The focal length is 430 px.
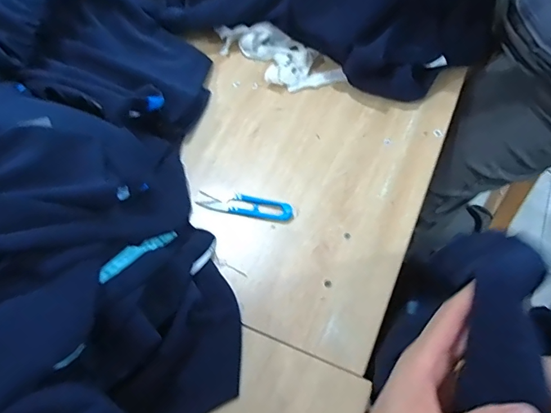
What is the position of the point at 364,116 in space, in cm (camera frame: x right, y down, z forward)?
(12.9, -12.9, 61.1)

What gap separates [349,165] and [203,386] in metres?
0.323

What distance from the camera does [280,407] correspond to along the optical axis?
436 mm

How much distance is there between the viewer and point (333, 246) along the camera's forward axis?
1.691 feet

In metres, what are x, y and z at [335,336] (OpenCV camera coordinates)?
(0.066, 0.144, 0.465)

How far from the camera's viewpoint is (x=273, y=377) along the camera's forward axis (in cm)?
44.9

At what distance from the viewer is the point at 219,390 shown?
439 millimetres

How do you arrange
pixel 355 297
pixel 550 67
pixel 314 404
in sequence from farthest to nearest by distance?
pixel 550 67
pixel 355 297
pixel 314 404

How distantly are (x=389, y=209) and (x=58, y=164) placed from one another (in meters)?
0.368

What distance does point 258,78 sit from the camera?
2.128 ft

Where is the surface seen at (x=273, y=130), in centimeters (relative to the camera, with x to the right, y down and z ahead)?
(-0.1, -10.6, 60.1)

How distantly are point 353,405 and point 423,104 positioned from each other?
0.420 metres

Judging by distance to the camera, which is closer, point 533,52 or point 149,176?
point 149,176

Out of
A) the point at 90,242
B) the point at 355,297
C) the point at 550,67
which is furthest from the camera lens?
the point at 550,67

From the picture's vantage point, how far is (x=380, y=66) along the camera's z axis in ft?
1.847

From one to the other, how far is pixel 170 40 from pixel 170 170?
226 mm

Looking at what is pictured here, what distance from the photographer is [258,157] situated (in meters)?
0.578

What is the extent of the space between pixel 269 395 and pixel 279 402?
12mm

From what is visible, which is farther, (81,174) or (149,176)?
(149,176)

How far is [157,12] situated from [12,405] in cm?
55.5

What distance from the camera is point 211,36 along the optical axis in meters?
0.689

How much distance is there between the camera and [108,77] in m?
0.549

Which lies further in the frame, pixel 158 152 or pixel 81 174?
pixel 158 152
